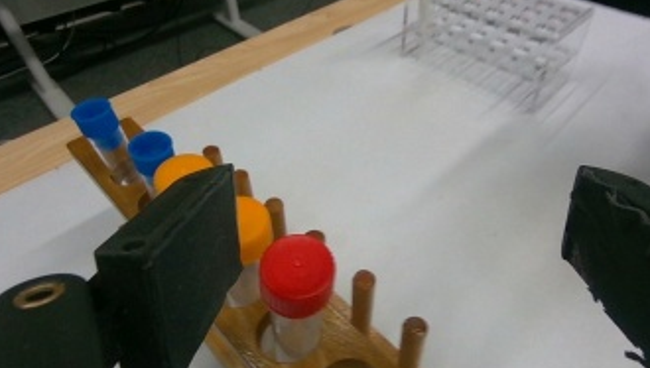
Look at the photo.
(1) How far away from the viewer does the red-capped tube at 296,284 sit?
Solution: 11.4 cm
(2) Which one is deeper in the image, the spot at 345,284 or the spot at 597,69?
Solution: the spot at 597,69
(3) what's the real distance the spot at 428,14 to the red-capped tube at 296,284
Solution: 36.7 cm
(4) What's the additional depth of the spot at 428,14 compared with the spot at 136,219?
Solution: 33.0 cm
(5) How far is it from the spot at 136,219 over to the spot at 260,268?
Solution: 4.7 cm
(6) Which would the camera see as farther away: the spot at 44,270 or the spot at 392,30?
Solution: the spot at 392,30
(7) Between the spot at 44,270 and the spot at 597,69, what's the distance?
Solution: 50.7 cm
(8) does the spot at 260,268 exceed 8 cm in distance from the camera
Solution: yes
